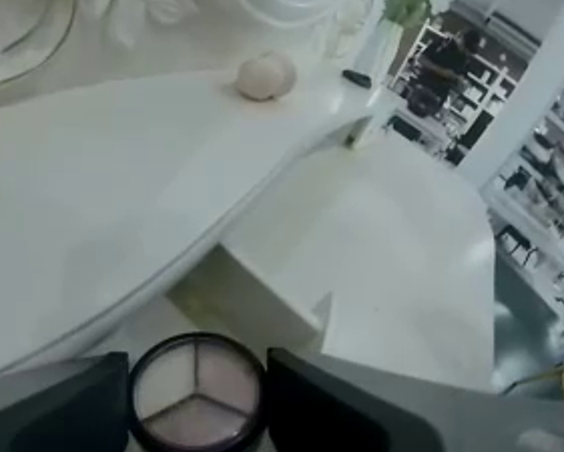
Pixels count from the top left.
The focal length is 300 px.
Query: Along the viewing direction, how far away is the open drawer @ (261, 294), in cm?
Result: The camera is 14.3 centimeters from the open drawer @ (261, 294).
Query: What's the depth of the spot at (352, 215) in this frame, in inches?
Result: Approximately 14.6 inches.
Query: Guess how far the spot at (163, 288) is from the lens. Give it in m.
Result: Around 0.104 meters.
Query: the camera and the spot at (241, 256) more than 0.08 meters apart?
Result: yes
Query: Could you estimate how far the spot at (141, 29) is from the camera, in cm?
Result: Estimated at 16.0 centimeters.
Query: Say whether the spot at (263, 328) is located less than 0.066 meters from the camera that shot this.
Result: no
